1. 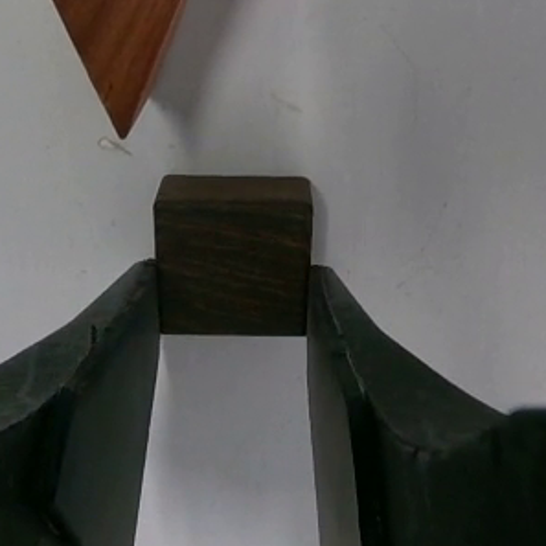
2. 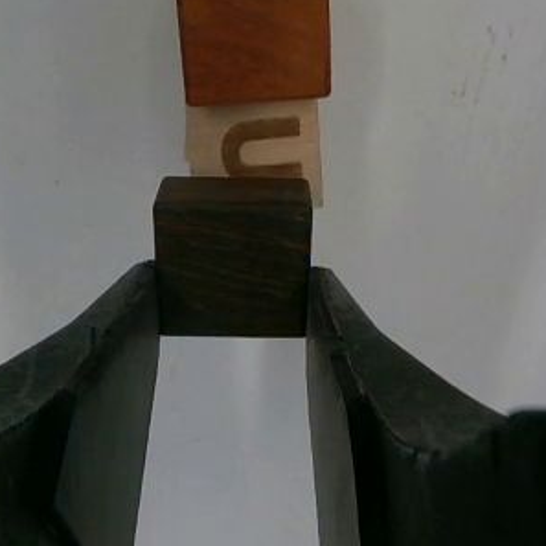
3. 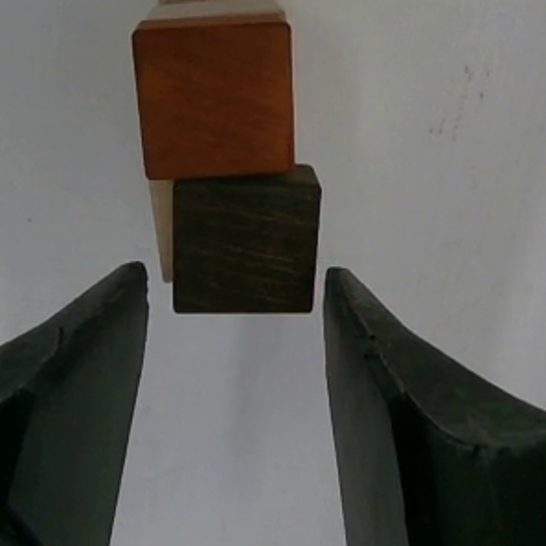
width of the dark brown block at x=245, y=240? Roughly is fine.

Around 29 millimeters across.

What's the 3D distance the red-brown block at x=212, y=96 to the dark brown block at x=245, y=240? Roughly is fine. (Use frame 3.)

30 millimeters

